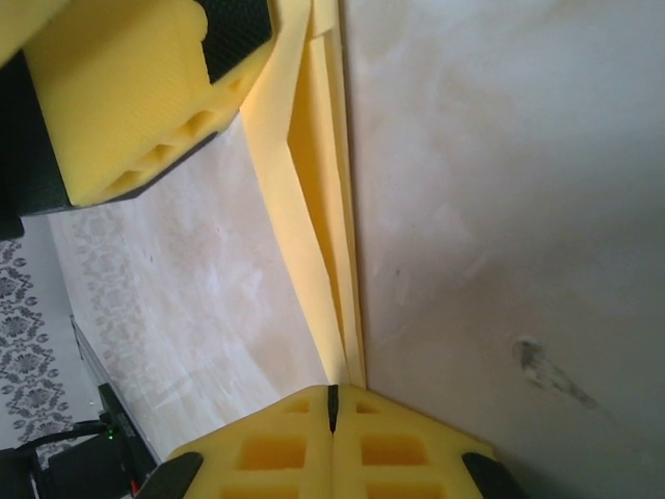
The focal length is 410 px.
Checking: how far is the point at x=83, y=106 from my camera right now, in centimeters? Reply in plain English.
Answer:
The point at x=83, y=106 sits about 8.4 centimeters away.
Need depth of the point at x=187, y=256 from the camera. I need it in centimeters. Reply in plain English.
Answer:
Around 15.6 centimeters.
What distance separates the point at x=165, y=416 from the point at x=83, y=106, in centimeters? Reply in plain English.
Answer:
Around 22.7 centimeters.
